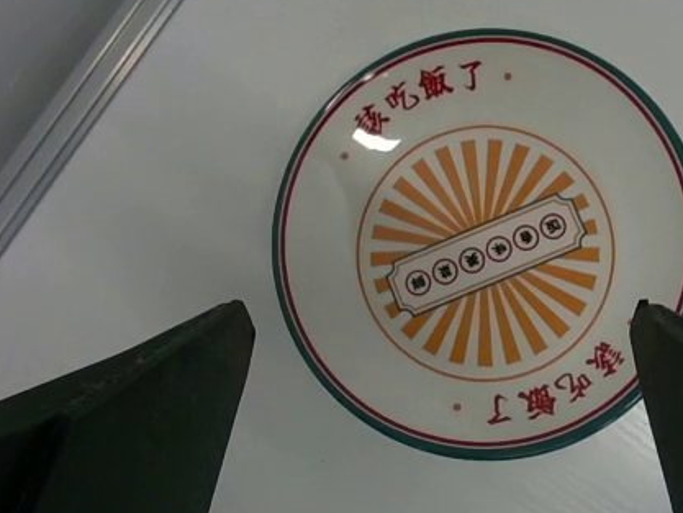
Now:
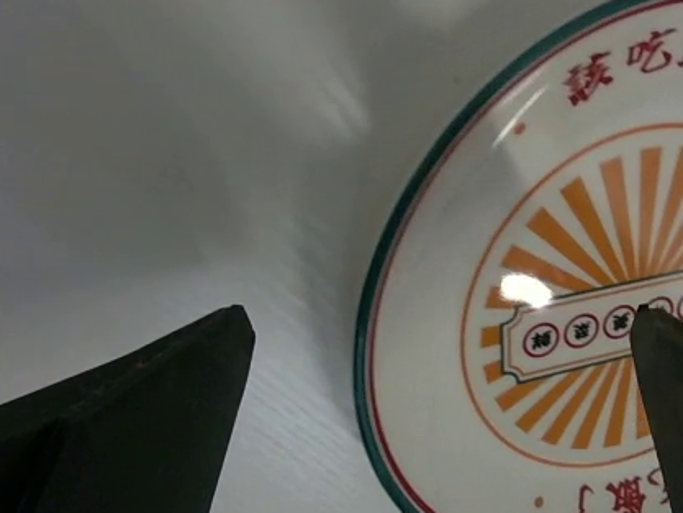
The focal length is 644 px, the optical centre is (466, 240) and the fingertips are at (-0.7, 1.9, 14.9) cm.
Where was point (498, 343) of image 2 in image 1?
[389, 289]
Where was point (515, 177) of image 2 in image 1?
[358, 185]
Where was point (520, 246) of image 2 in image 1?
[380, 224]
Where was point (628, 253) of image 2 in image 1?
[456, 213]
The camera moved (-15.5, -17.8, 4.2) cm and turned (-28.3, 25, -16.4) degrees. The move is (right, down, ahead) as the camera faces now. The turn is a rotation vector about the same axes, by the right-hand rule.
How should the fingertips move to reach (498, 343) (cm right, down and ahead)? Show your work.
Match in image 1: (389, 289)
Lens distortion: small
With the camera's turn undone = (389, 289) rotated by (28.3, -25, 16.4) degrees = (76, -153)
Shift in y = -153 − 343 = -496 px
Pixels from centre = -153 − 240 = -393 px
Depth = (focal length × move down − pixels from centre × move ahead) / shift = (644 × (-17.8) − (-393) × 4.2) / (-496) = (-11463.2 − (-1650.6)) / (-496) = -9812.6 / (-496) = 19.8 cm
Right of the camera = (x − centre x) × depth / focal length = (498 − 466) × 19.8 / 644 = 1.0 cm
Down from the camera = (y − centre y) × depth / focal length = (343 − 240) × 19.8 / 644 = 3.2 cm
From the fingertips = (right, down, depth) − fingertips = (1.0, 3.2, 19.8) − (-0.7, 1.9, 14.9) = (1.7, 1.3, 4.9) cm
Is that point where the fingertips would close? no
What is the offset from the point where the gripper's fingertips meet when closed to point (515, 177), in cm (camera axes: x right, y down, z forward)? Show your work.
Match in image 1: (358, 185)
Lens distortion: small
With the camera's turn undone = (358, 185) rotated by (28.3, -25, 16.4) degrees = (43, -339)
Shift in y = -339 − 177 = -516 px
Pixels from centre = -339 − 240 = -579 px
Depth = (focal length × move down − pixels from centre × move ahead) / shift = (644 × (-17.8) − (-579) × 4.2) / (-516) = (-11463.2 − (-2431.8)) / (-516) = -9031.4 / (-516) = 17.5 cm
Right of the camera = (x − centre x) × depth / focal length = (515 − 466) × 17.5 / 644 = 1.3 cm
Down from the camera = (y − centre y) × depth / focal length = (177 − 240) × 17.5 / 644 = -1.7 cm
From the fingertips = (right, down, depth) − fingertips = (1.3, -1.7, 17.5) − (-0.7, 1.9, 14.9) = (2.0, -3.6, 2.6) cm
Is that point where the fingertips would close? no
